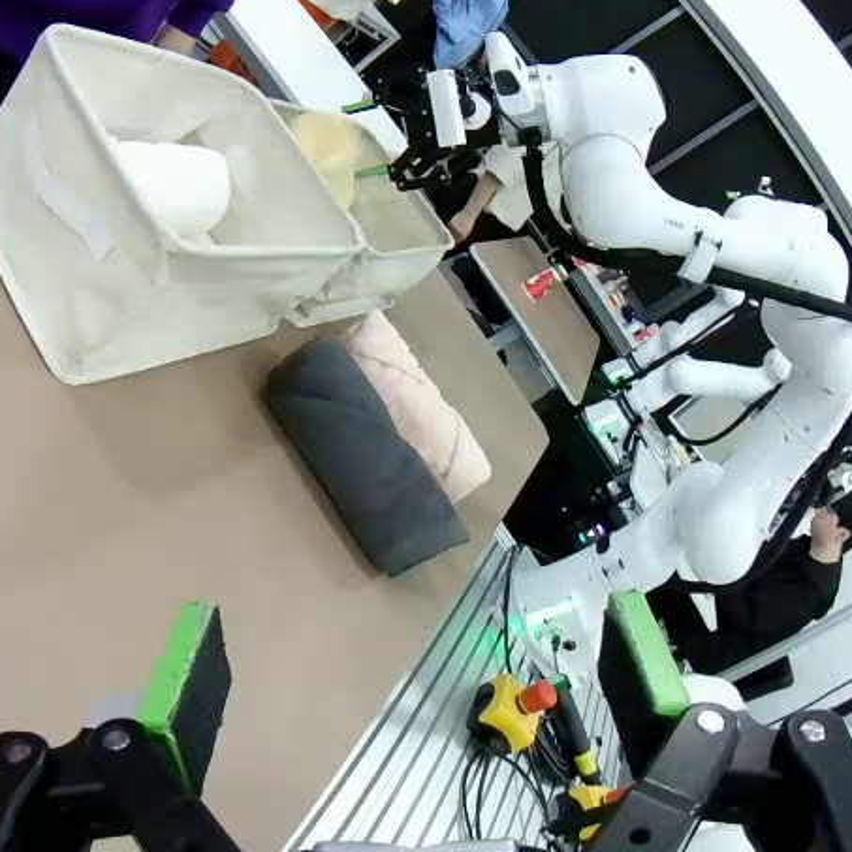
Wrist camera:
Measure the width of the dark grey towel at 378,482 from the image.

77 mm

What is the length of the dark grey towel at 378,482 at its widest or tallest, whichever is longer?

204 mm

Out of the pale pink towel at 429,424 and the dark grey towel at 378,482, which one is the farther away?

the pale pink towel

